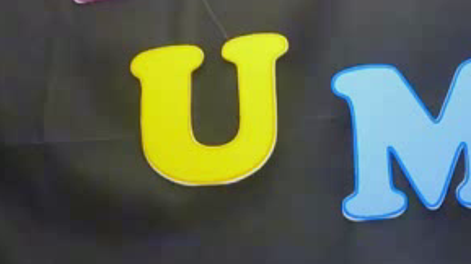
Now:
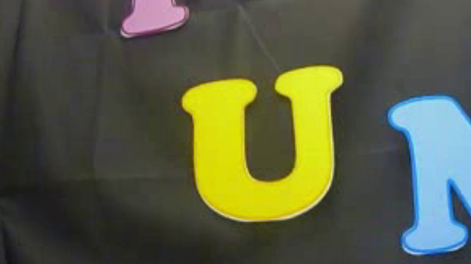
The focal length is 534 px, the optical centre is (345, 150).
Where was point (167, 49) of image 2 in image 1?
[117, 14]
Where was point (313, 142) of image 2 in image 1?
[258, 108]
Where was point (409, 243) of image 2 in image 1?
[349, 209]
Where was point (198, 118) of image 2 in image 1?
[145, 82]
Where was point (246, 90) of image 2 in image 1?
[194, 56]
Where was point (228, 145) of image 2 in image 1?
[175, 110]
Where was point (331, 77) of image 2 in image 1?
[277, 44]
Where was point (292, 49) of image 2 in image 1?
[240, 16]
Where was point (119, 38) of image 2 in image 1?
[71, 3]
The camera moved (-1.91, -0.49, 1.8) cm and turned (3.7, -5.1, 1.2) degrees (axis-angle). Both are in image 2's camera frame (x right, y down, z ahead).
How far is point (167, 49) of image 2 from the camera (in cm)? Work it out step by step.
In image 1: (117, 14)
Lens distortion: too large to triangulate
Depth by eye ≈ 104.3 cm
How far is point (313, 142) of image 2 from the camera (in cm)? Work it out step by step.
In image 1: (258, 108)
Lens distortion: too large to triangulate
Depth by eye ≈ 94.1 cm
